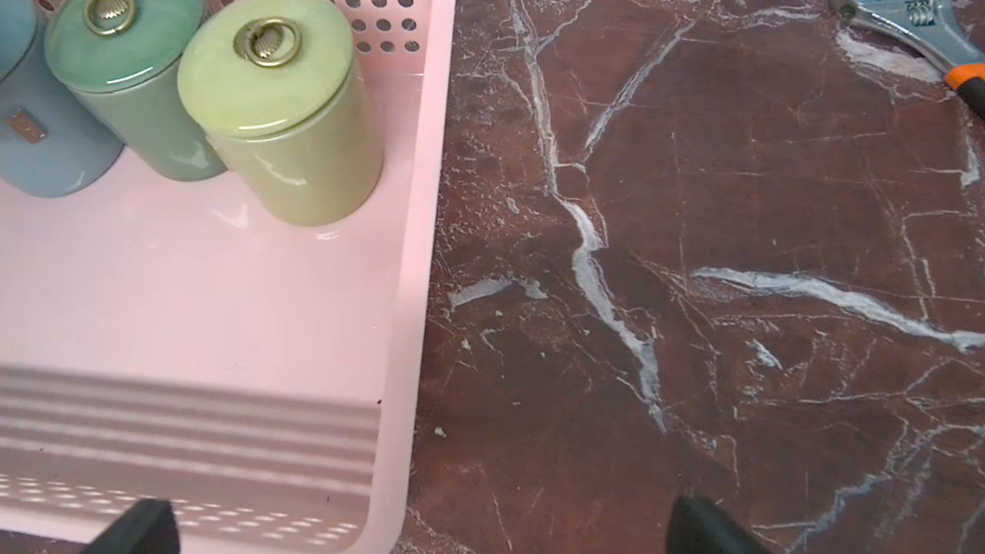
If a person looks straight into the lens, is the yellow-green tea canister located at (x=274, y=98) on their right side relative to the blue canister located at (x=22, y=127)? no
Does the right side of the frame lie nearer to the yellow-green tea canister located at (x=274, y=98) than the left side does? no
